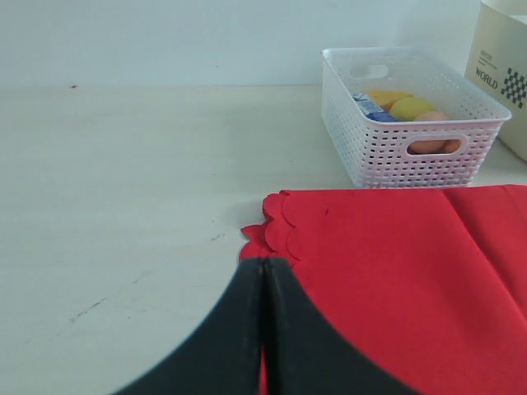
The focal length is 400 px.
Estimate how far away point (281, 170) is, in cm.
46.5
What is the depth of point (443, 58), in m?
0.66
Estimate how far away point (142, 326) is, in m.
0.30
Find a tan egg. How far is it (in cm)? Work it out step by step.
Location: (423, 147)
Edge pixels: (409, 148), (443, 146)
Apparent size = sqrt((443 - 409)**2 + (148 - 146)**2) = 34 px
Real size ~ 3.4 cm
Distance from the camera = focal length * real size / apparent size = 400 * 3.4 / 34 = 40.0 cm
